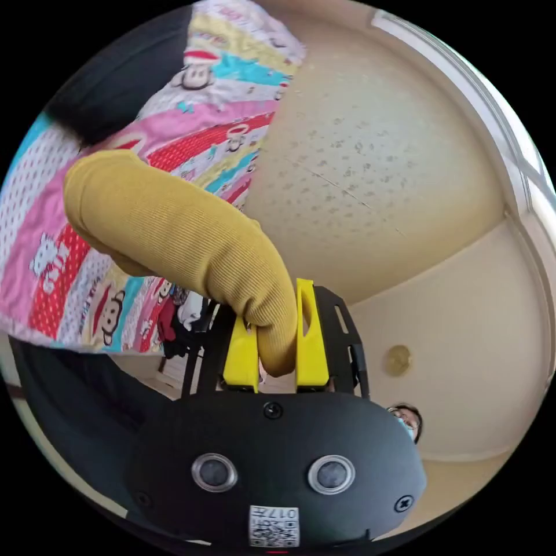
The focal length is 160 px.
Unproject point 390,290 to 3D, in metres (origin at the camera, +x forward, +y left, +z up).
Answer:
(2.728, -2.098, -0.120)

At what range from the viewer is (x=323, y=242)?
228.5 centimetres

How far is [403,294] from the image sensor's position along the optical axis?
7.930 ft

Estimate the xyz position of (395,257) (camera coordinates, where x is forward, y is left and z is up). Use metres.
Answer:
(2.085, -1.733, 0.403)

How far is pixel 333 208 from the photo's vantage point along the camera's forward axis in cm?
175.7

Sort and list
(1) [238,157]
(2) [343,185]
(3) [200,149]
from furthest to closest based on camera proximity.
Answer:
(2) [343,185] → (1) [238,157] → (3) [200,149]

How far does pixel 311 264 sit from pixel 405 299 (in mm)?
1810

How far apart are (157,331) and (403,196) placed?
8.585 ft

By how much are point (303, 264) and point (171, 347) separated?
7.647ft

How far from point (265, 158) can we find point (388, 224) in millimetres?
1628

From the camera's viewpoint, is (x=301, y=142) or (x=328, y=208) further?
(x=328, y=208)

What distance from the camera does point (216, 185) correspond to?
0.996 m

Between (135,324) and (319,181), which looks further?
(319,181)

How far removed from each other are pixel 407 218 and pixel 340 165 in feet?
3.374

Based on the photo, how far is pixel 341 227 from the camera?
196.8 cm

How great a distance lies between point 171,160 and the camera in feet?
1.483

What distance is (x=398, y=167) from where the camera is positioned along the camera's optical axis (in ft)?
3.560

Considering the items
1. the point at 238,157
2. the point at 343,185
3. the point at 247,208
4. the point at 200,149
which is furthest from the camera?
the point at 247,208

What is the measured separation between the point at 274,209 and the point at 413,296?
2629 millimetres

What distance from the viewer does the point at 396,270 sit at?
2300 mm

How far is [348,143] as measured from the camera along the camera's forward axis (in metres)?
1.089

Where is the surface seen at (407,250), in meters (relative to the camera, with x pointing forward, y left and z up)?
(1.908, -1.826, 0.486)

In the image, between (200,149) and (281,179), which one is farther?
(281,179)
